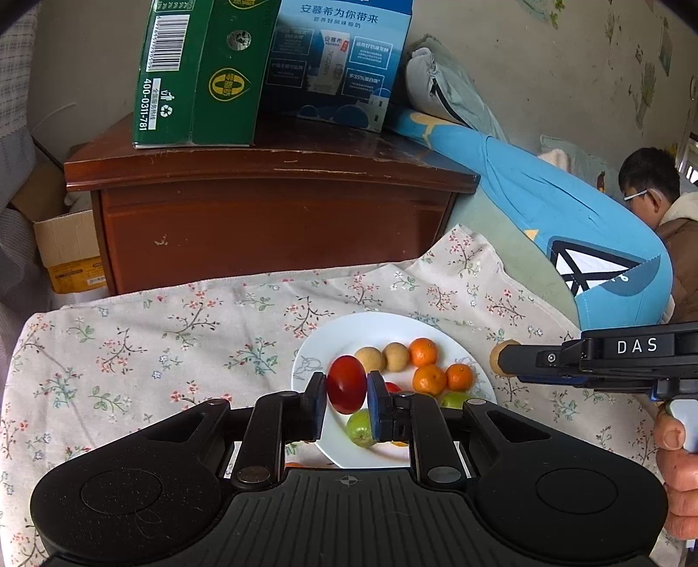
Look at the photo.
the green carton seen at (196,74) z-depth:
20.0 cm.
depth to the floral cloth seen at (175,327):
29.9 cm.
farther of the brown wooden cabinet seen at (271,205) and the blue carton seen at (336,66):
The blue carton.
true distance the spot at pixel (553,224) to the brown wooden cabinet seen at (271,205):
32.1 cm.
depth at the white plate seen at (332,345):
32.0 cm.
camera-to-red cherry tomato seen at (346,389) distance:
14.4 cm.
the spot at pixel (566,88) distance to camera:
80.2 cm.
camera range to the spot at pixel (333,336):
32.8 cm.
